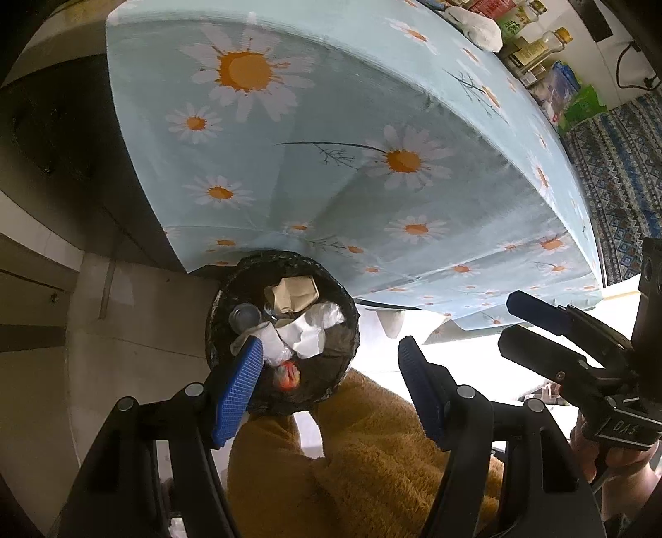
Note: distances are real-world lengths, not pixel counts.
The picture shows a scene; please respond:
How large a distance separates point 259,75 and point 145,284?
2.863 ft

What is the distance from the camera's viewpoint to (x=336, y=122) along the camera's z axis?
0.386ft

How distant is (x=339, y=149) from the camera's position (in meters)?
0.140

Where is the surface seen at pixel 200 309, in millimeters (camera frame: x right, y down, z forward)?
(-446, 111, 783)

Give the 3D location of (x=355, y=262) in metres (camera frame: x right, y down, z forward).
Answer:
(0.033, -0.019, 0.357)

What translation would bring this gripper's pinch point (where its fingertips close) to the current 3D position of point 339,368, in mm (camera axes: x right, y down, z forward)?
(12, 117, 274)

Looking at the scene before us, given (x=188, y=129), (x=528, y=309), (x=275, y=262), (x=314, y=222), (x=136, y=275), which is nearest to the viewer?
(x=188, y=129)

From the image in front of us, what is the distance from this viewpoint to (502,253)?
0.244 meters

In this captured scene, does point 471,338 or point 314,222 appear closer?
point 314,222

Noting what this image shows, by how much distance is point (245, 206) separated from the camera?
0.752ft

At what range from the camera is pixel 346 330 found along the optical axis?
1.409ft

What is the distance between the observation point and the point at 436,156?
0.130 metres

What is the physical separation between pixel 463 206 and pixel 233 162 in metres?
0.174

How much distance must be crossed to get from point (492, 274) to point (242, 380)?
34.8 centimetres

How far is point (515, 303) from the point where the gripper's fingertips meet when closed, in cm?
13.3

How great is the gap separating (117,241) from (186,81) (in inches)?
33.98

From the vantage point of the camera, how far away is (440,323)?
2.907 ft

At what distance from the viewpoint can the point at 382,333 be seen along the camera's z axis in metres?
1.079

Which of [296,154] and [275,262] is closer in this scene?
[296,154]

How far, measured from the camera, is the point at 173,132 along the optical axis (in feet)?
0.389

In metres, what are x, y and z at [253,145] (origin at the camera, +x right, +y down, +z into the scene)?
(-0.050, -0.082, 0.141)

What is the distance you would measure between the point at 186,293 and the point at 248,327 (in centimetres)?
50.6

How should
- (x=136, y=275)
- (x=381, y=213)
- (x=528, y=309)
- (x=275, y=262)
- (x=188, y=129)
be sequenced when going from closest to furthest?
(x=188, y=129) → (x=528, y=309) → (x=381, y=213) → (x=275, y=262) → (x=136, y=275)

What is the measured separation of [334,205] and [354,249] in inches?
4.04

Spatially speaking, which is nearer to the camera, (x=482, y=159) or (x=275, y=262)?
(x=482, y=159)

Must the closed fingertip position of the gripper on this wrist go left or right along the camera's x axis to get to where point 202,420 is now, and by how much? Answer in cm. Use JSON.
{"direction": "left", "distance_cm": 4.1}

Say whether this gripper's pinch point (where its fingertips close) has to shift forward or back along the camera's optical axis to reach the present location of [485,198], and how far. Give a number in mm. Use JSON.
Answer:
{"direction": "forward", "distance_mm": 27}
